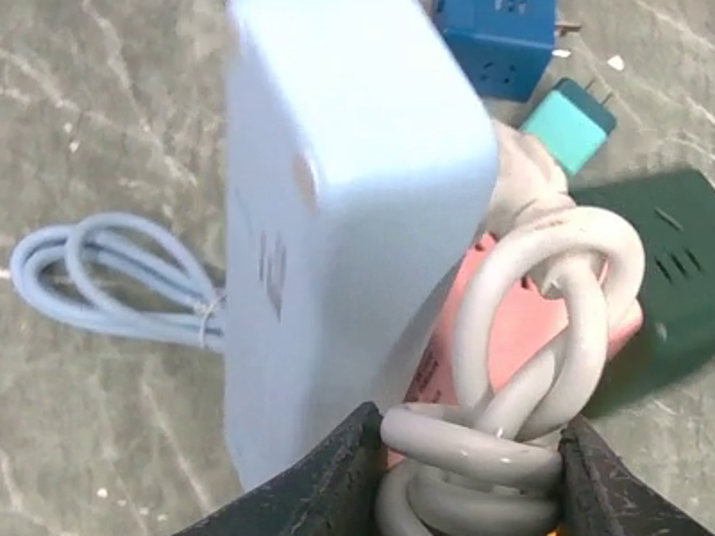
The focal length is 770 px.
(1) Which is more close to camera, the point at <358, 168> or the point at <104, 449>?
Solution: Of the point at <358, 168> and the point at <104, 449>, the camera is closer to the point at <358, 168>.
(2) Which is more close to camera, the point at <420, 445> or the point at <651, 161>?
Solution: Of the point at <420, 445> and the point at <651, 161>, the camera is closer to the point at <420, 445>.
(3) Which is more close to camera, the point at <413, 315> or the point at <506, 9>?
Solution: Of the point at <413, 315> and the point at <506, 9>, the camera is closer to the point at <413, 315>.
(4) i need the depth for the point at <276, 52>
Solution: The point at <276, 52> lies at roughly 0.114 metres from the camera.
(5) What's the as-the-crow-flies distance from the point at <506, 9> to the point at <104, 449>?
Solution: The distance separating the point at <506, 9> and the point at <104, 449> is roughly 0.294 metres.
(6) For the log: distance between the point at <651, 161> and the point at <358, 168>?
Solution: Measured in 3D, the distance from the point at <651, 161> to the point at <358, 168> is 0.387 metres.
